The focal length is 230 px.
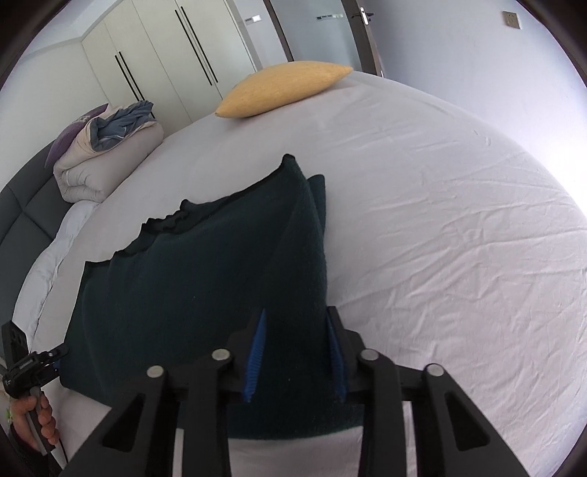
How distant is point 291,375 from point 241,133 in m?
0.558

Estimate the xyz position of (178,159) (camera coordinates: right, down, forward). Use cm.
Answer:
(-36.1, -29.5, 58.6)

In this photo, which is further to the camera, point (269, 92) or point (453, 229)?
point (269, 92)

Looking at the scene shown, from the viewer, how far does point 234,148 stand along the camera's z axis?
0.434 metres

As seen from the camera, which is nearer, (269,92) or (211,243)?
(211,243)

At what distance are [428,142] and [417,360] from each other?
0.268 meters

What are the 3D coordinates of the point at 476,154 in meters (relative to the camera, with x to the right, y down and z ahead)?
(0.224, -0.124, 0.190)

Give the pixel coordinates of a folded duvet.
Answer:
[106, 158]

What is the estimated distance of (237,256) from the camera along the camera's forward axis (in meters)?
0.203

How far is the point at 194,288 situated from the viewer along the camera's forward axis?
19.6 cm

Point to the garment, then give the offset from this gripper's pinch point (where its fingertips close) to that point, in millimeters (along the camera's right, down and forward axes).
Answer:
(206, 279), offset (-84, -13, 69)

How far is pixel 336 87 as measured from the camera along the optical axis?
0.550 m

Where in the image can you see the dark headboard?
(22, 213)

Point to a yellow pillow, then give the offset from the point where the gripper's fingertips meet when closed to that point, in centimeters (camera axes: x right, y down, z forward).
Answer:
[283, 88], offset (-3.4, -49.4, 37.0)

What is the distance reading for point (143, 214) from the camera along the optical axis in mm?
396

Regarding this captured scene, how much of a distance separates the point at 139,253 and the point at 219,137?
1.439 feet

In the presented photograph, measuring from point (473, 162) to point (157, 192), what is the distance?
0.591 m

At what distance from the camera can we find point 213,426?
47 millimetres

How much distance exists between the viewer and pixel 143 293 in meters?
0.220

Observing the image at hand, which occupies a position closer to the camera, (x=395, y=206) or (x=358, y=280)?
(x=358, y=280)

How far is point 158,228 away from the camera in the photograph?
0.302 m
